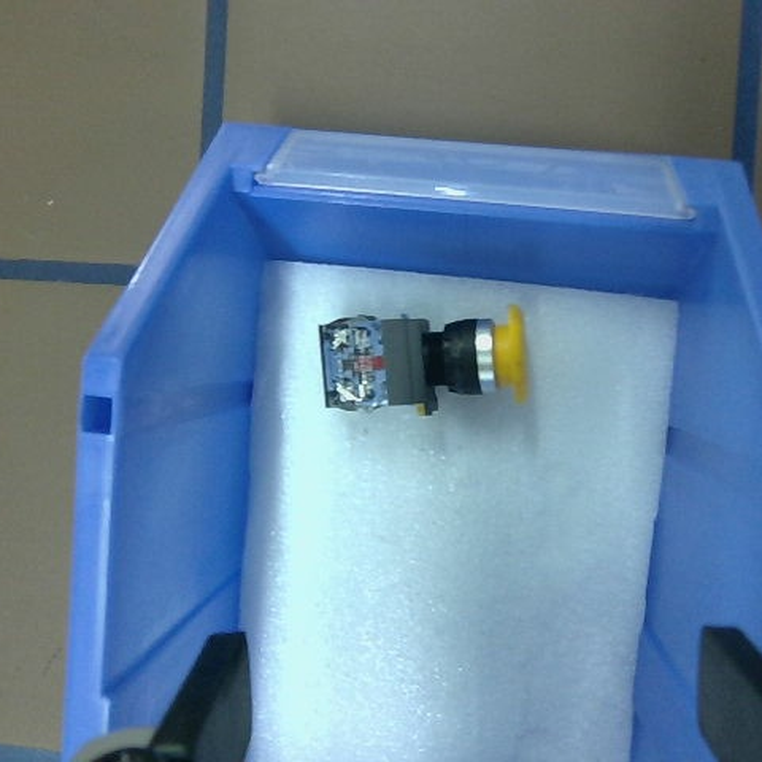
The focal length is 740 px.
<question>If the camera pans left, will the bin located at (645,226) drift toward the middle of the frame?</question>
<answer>no</answer>
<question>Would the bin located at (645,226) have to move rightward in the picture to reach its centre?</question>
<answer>no</answer>
